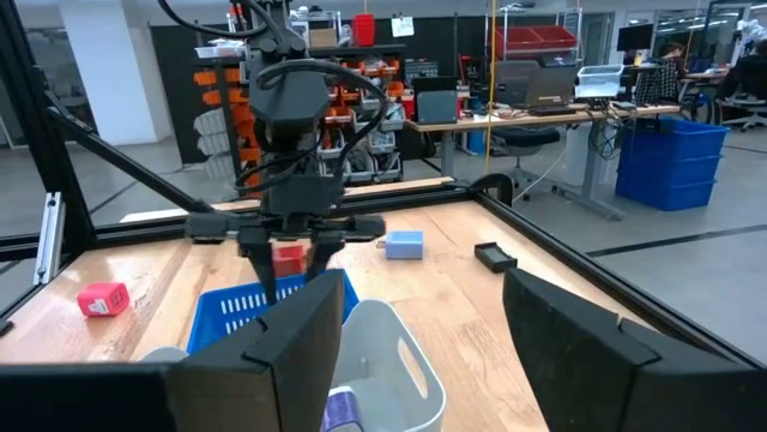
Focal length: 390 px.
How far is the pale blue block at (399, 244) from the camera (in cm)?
55.2
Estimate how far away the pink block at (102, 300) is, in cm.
45.1
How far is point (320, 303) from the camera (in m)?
0.081
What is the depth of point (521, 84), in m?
2.839
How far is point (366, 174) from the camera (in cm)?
229.5
